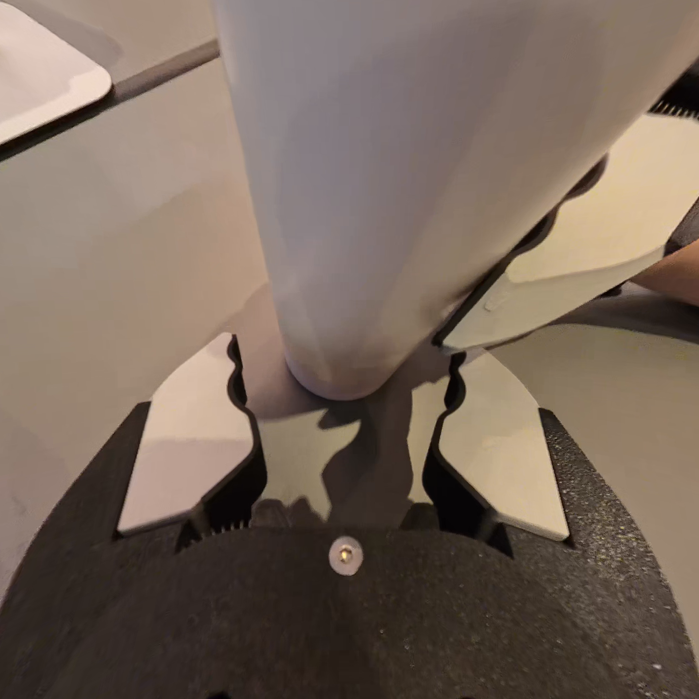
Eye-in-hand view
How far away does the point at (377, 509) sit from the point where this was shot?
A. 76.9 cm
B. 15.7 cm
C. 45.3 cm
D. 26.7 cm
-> B
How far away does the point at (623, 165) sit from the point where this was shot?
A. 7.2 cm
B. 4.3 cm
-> A
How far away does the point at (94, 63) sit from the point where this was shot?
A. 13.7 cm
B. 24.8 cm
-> B
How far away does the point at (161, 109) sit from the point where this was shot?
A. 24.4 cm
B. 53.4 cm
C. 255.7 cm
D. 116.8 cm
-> A
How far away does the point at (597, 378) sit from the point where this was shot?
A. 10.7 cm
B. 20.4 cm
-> B
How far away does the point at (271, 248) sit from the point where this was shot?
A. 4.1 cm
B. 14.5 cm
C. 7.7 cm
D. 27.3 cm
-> C
